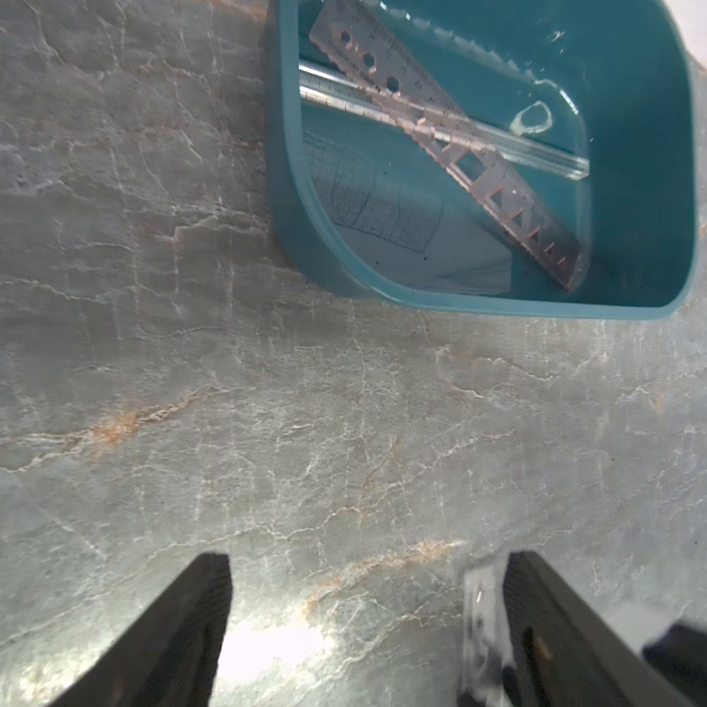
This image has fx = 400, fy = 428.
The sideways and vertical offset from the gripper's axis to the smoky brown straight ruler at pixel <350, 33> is zero inches to the left and five inches up.
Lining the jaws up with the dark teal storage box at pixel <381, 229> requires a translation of zero inches to the right and two inches up.
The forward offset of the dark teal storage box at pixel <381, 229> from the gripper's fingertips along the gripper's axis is six inches.
